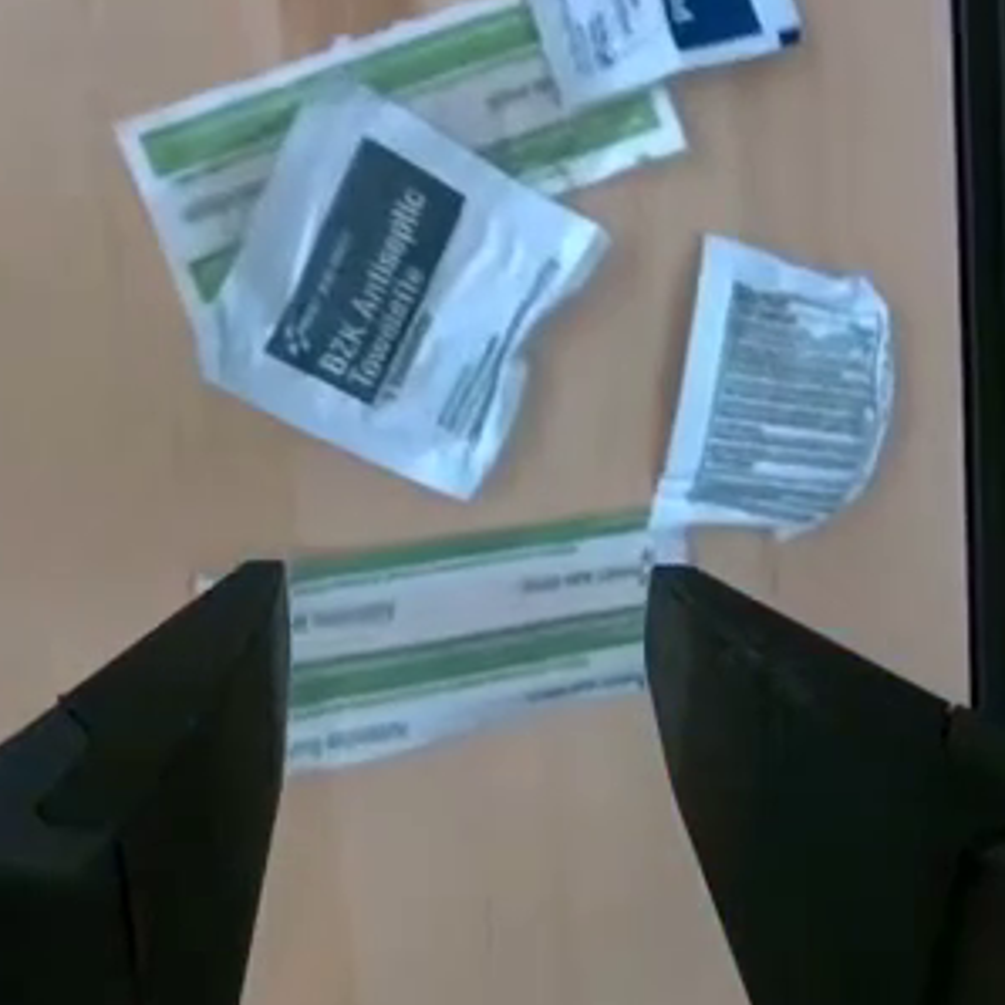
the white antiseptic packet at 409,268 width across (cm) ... 4.9
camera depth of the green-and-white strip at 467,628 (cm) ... 18.5
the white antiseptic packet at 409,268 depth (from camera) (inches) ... 6.8
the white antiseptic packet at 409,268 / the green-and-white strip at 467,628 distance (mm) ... 61
